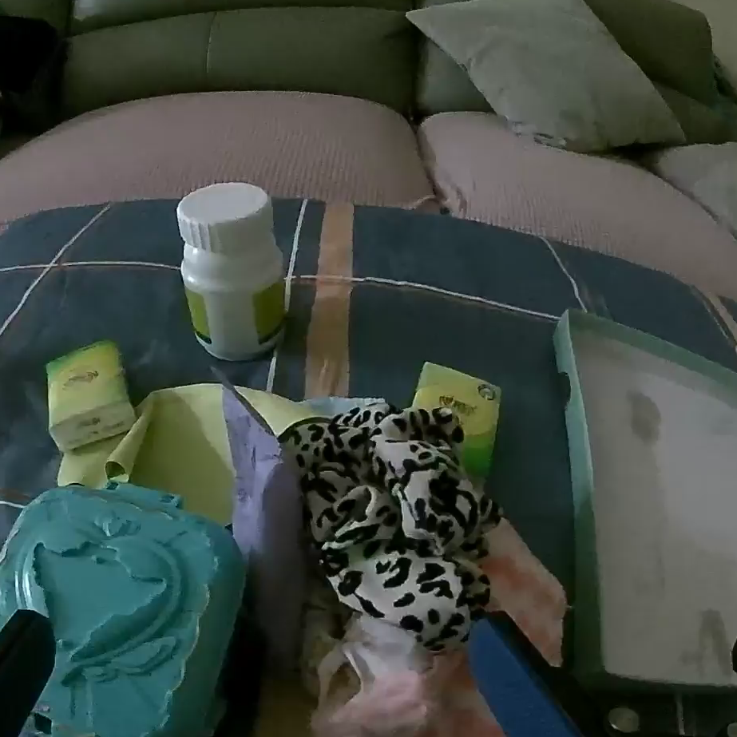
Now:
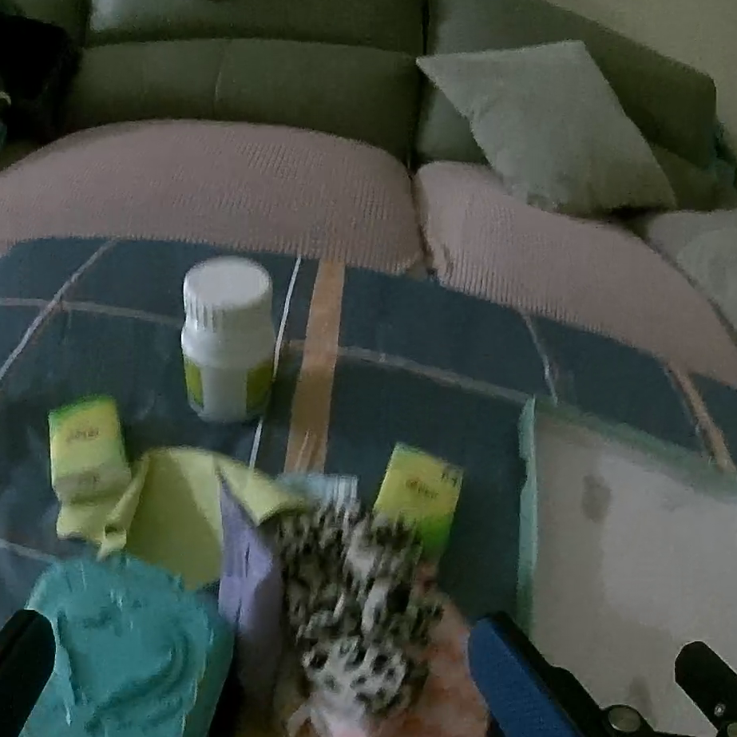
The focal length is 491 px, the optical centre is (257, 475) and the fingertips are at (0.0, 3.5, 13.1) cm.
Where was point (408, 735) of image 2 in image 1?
[466, 680]
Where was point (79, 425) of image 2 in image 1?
[77, 369]
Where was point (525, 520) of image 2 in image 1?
[574, 437]
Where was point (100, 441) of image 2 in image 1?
[99, 382]
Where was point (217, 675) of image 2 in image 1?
[225, 610]
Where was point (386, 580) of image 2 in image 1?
[426, 472]
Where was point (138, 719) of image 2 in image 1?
[127, 667]
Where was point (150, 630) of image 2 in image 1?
[140, 556]
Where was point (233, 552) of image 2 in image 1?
[242, 465]
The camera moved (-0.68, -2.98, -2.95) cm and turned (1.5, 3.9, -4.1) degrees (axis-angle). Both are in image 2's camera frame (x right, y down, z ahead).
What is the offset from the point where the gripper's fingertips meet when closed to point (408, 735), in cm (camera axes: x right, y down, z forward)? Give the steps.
Match in image 1: (466, 680)
Lens distortion: too large to triangulate
Depth by eye ≈ 16.9 cm
Right of the camera ≈ 6.0 cm
Down from the camera ≈ 10.3 cm
From the fingertips = (right, down, depth) − fingertips = (6.0, 10.3, 16.9) − (0.0, 3.5, 13.1) = (6.0, 6.8, 3.8) cm
Would closing now pinch that exact spot? no
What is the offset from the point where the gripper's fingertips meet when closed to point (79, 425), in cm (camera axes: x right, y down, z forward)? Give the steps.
Match in image 1: (77, 369)
Lens distortion: too large to triangulate
Depth by eye ≈ 28.5 cm
Right of the camera ≈ -10.9 cm
Down from the camera ≈ -3.0 cm
From the fingertips = (right, down, depth) − fingertips = (-10.9, -3.0, 28.5) − (0.0, 3.5, 13.1) = (-10.9, -6.5, 15.4) cm
Would closing now pinch that exact spot? no
